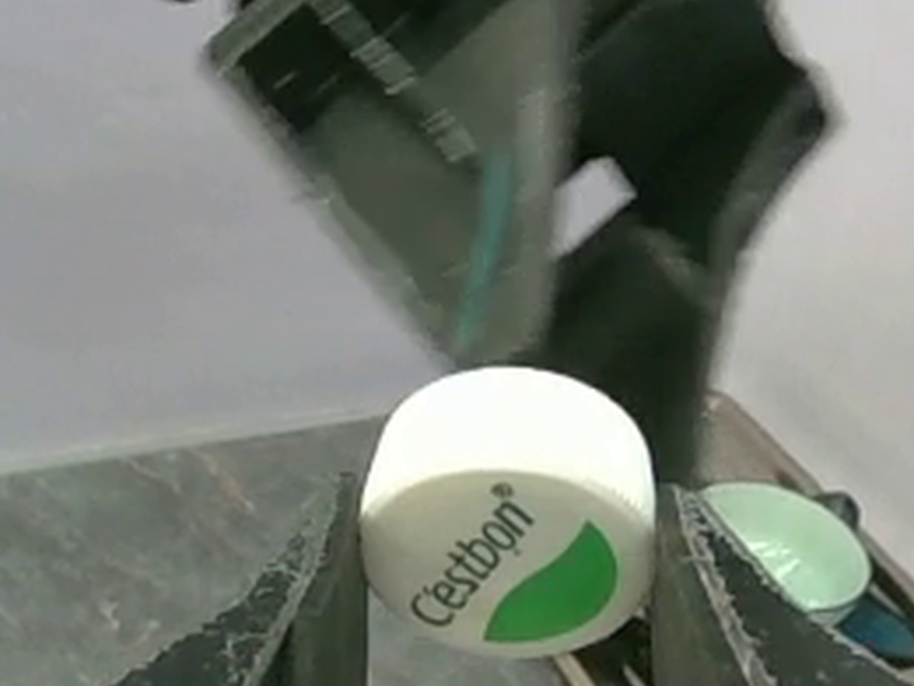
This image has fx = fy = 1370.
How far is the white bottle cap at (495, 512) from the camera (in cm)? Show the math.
True size: about 2.8 cm
Edge pixels: (362, 512), (653, 512)
Apparent size = 653 - 362 = 291 px
Depth = focal length * true size / apparent size = 1370 * 2.8 / 291 = 13.2 cm
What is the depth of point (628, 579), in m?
0.137
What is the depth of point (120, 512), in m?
0.785
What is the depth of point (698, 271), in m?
0.292
